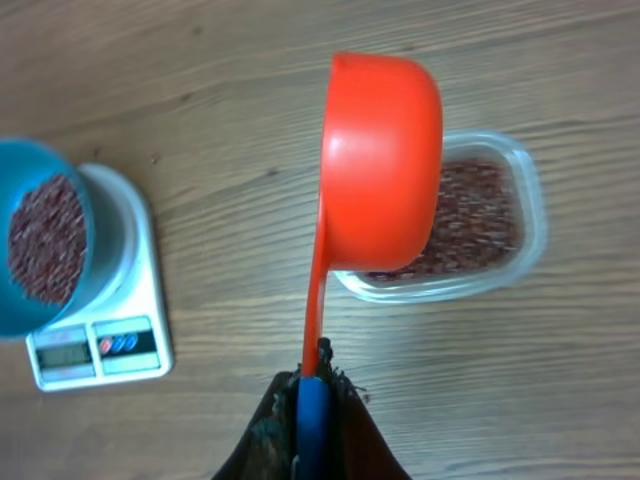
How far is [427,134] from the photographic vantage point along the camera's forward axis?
0.103m

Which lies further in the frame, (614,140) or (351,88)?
(614,140)

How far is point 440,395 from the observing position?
382mm

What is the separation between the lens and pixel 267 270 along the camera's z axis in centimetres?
42.0

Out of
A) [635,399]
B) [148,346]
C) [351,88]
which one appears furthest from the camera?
[148,346]

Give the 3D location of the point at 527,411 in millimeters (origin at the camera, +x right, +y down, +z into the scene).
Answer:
(178, 147, 367)

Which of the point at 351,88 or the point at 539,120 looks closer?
the point at 351,88

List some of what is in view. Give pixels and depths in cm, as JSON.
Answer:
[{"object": "orange scoop", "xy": [383, 152], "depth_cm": 10.1}]

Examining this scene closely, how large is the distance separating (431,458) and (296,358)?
0.149 m

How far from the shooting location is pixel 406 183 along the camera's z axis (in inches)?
4.00

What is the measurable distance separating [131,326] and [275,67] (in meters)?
0.292

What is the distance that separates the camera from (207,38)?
44.5 centimetres

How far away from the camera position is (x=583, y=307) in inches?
14.21

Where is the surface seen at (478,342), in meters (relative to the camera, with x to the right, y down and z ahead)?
(0.139, 0.089, 0.377)

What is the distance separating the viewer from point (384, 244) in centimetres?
10.8

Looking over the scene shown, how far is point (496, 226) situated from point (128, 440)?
0.414 m

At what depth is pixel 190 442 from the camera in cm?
43.0

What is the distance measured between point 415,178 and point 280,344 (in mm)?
338
